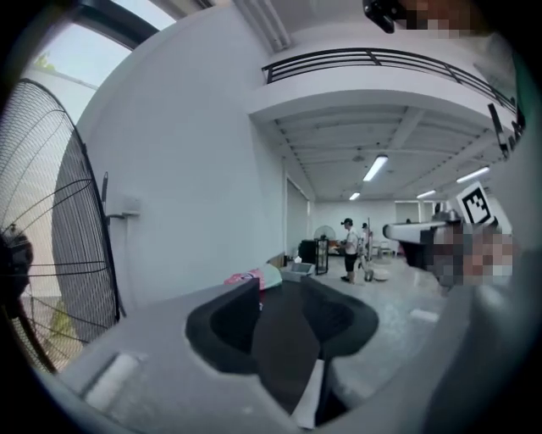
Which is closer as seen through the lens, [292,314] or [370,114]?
[292,314]

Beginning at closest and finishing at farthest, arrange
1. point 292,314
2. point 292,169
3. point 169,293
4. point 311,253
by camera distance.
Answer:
point 292,314
point 169,293
point 292,169
point 311,253

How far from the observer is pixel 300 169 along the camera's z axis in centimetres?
328.1

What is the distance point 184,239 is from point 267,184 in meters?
1.27

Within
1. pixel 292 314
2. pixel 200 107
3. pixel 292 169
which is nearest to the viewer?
pixel 292 314

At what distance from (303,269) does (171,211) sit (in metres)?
2.03

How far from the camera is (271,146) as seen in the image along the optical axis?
188.6cm

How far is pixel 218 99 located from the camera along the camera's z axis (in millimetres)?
853

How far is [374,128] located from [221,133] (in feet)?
7.30

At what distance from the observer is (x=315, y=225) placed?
5.73 m

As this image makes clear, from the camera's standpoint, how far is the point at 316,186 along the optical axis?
481.0cm

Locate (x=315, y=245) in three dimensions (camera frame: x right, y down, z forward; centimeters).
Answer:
(116.0, 95.4, 354.7)

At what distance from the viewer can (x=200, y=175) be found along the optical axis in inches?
30.79

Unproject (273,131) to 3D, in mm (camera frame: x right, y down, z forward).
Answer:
(-36, -1234, 1760)

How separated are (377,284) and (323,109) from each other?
392.9cm

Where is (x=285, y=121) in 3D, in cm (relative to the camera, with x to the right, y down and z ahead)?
(15.6, -138.0, 169.4)

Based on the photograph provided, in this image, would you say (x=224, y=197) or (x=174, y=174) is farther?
(x=224, y=197)

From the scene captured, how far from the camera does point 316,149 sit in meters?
2.40

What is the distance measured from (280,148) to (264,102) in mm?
996

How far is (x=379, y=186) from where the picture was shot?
12.926ft

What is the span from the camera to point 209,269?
820mm

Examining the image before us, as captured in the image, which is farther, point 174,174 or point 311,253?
point 311,253

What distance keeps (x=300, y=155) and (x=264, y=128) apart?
4.239ft
